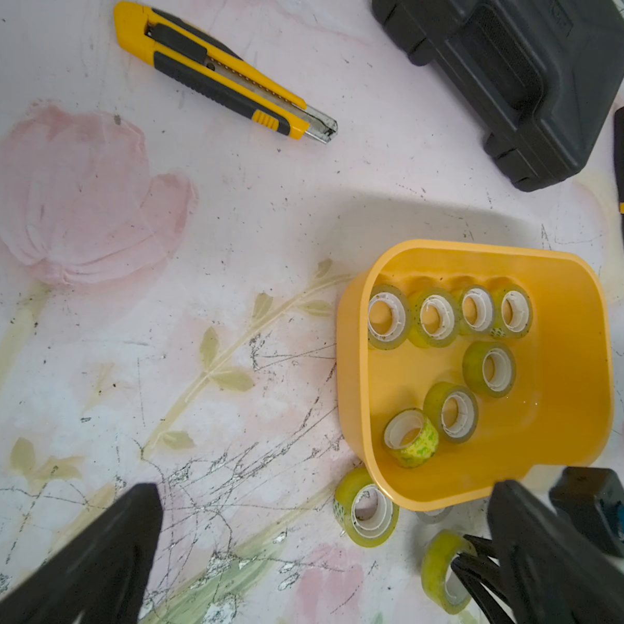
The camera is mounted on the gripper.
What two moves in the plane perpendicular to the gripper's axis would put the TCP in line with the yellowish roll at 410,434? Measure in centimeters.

To line the gripper up with the yellowish roll at 410,434 in its own frame, it should move 6.7 cm to the right and 12.3 cm down.

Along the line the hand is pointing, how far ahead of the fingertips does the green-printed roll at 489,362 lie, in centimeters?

The along-axis distance from the fingertips to the green-printed roll at 489,362 works out to 20.3 cm.

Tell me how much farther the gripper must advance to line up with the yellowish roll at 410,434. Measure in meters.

Moving straight along its axis, the tool tip reaches the level of the yellowish roll at 410,434 after 0.142 m.

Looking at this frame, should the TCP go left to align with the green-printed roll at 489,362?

No

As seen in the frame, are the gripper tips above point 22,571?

Yes.

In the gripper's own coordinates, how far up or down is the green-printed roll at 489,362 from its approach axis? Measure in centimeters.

The gripper's vertical error to the green-printed roll at 489,362, expressed in its own frame, is 10.2 cm down.

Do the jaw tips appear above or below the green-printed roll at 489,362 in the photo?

In the photo, the jaw tips are below the green-printed roll at 489,362.

